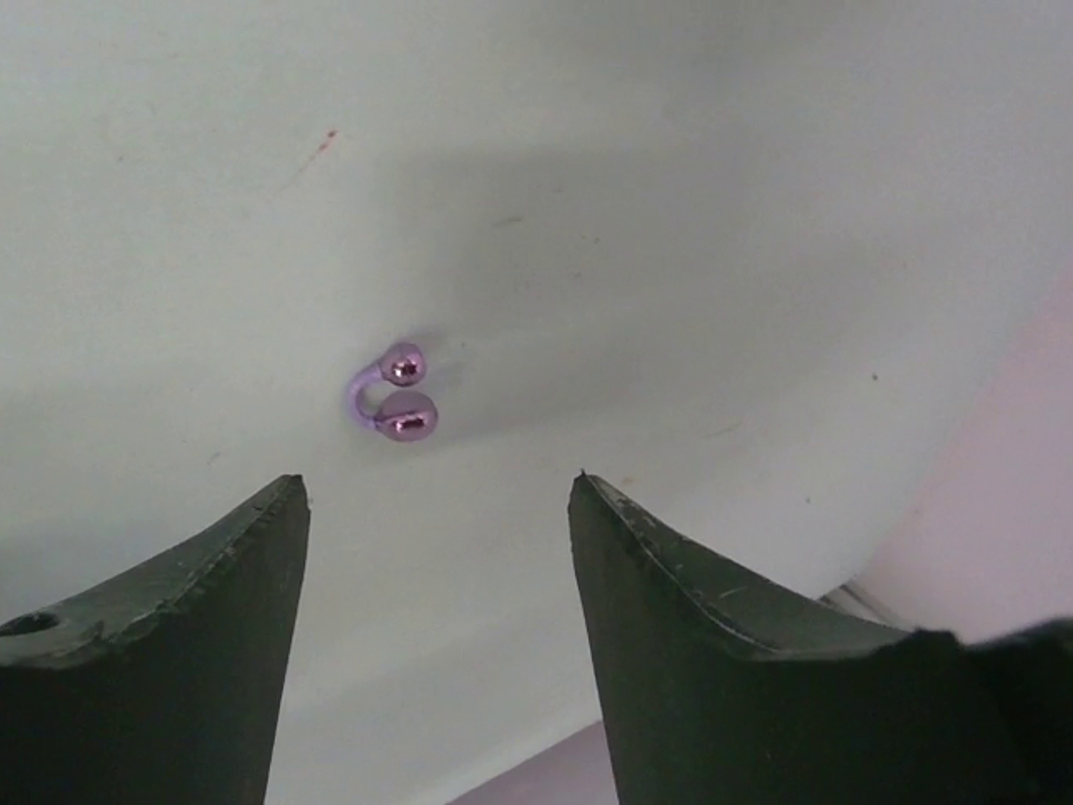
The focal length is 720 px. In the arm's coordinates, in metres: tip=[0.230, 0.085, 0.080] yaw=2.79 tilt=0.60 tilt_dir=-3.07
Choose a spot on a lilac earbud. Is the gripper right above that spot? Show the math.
Lilac earbud: pixel (406, 415)
Where the gripper would land: (306, 341)
Error right in the picture ≈ 0.025 m
Error up in the picture ≈ -0.029 m
Picture right, in the arm's axes = (cos(yaw), sin(yaw)) = (cos(2.79), sin(2.79)) = (-0.939, 0.344)
Picture up, in the arm's axes = (-sin(yaw), cos(yaw)) = (-0.344, -0.939)
Move = error right · picture right + error up · picture up = 0.025 · (-0.939, 0.344) + (-0.029) · (-0.344, -0.939) = (-0.013, 0.036) m
New position = tip + move = (0.230, 0.085) + (-0.013, 0.036) = (0.217, 0.121) m
Distance to move = √((-0.013)² + 0.036²) = 0.038 m
Lined up (within 0.02 m)? 0.038 ≥ 0.02, so no
